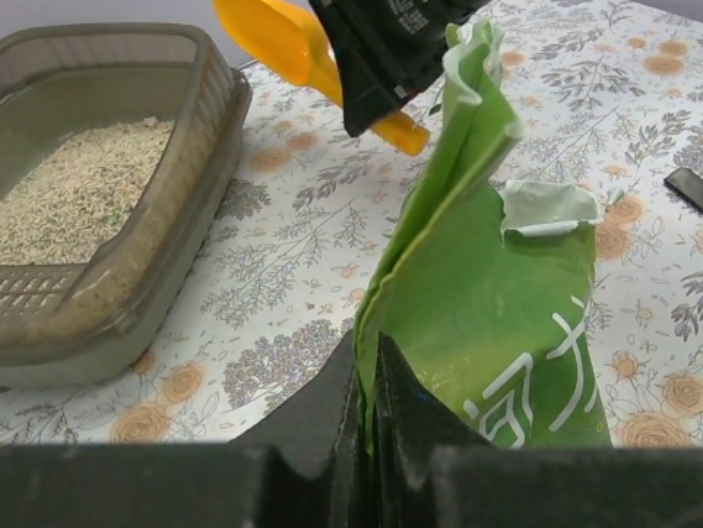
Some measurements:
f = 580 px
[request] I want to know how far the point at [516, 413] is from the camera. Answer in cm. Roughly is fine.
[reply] 17 cm
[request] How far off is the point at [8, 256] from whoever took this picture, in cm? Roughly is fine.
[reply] 50 cm
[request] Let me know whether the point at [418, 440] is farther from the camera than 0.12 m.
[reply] no
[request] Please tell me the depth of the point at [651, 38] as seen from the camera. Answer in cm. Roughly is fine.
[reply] 64 cm
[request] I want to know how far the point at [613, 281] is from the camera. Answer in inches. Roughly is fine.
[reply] 16 in
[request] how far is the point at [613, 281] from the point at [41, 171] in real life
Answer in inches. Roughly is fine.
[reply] 22 in
